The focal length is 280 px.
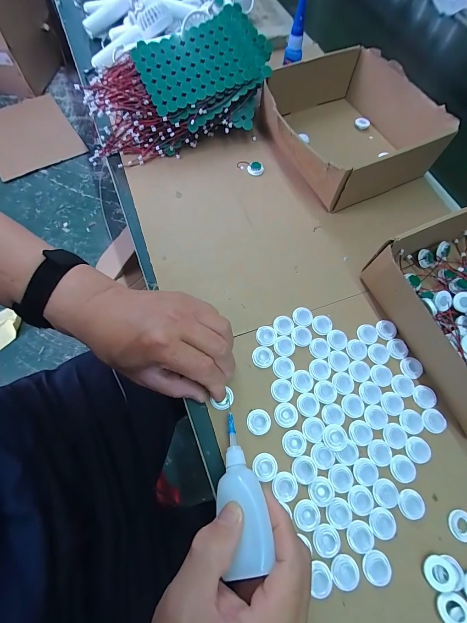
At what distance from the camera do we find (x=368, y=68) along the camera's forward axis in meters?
0.412

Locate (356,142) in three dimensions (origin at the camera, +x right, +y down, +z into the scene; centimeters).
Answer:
(20.0, -27.3, 43.7)

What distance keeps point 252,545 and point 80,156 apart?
1.673 metres

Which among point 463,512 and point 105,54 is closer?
point 463,512

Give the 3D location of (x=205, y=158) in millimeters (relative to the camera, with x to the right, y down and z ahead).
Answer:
(-40, -225, 404)

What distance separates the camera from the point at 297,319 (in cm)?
31.1

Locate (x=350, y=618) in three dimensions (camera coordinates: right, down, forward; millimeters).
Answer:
(93, 242, 219)

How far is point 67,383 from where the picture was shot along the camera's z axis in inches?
16.31

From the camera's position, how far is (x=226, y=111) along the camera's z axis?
38.0 centimetres

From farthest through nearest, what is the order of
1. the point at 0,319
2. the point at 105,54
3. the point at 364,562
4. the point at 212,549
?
the point at 0,319 → the point at 105,54 → the point at 364,562 → the point at 212,549

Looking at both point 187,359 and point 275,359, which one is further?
point 275,359

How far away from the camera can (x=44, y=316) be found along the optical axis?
25.3cm

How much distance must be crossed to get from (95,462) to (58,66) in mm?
2129

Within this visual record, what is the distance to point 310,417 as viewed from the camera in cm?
27.3

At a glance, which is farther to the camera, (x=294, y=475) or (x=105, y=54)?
(x=105, y=54)

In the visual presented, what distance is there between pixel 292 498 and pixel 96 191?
1.457m

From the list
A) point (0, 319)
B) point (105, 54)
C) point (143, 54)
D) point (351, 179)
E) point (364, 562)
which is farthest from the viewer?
point (0, 319)

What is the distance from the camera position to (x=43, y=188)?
51.07 inches

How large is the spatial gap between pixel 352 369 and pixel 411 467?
0.100 metres

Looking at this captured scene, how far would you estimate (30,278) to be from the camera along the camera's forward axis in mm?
251

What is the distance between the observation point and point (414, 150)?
0.329 meters

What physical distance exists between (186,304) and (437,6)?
97.7cm

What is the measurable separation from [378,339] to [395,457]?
0.117 metres
